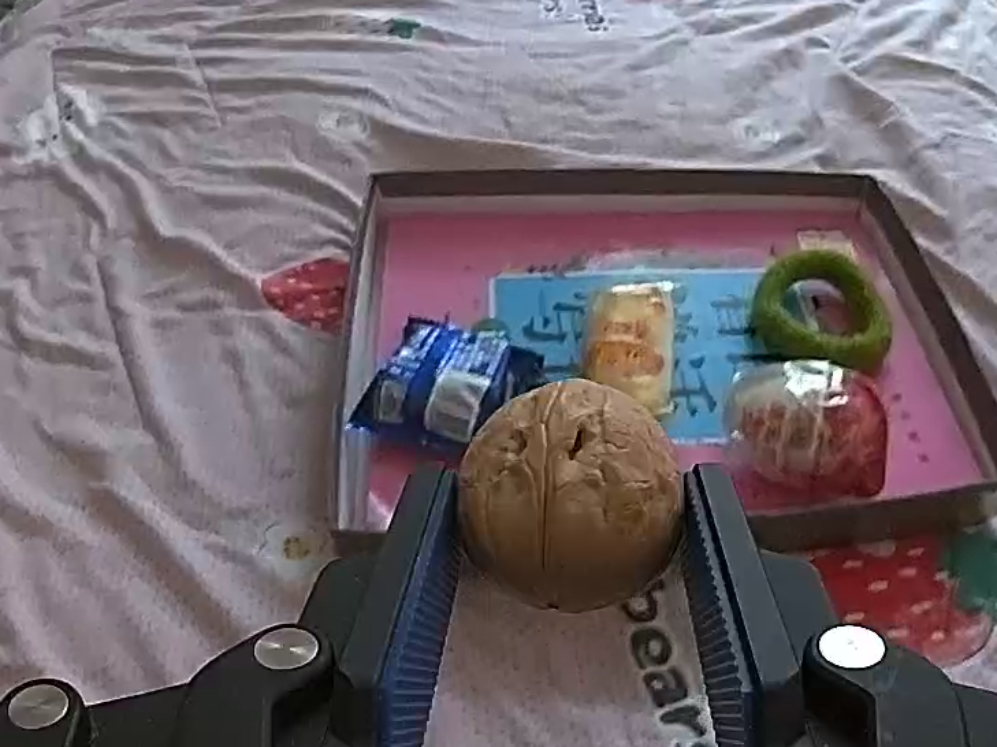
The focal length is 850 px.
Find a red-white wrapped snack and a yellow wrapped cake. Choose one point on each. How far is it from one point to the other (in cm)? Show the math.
Red-white wrapped snack: at (808, 417), depth ≈ 33.7 cm
Yellow wrapped cake: at (631, 352), depth ≈ 38.4 cm
Difference across the image ≈ 7.5 cm
Depth difference = 38.4 - 33.7 = 4.7 cm
Total distance = sqrt(difference across the image^2 + depth difference^2) = sqrt(7.5^2 + 4.7^2) = 8.9 cm
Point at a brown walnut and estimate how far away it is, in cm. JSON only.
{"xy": [572, 493], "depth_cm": 10.6}
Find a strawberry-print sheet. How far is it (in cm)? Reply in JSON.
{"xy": [153, 318], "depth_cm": 41.1}
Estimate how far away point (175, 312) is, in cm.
41.6
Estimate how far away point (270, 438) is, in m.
0.368
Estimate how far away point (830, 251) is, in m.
0.452
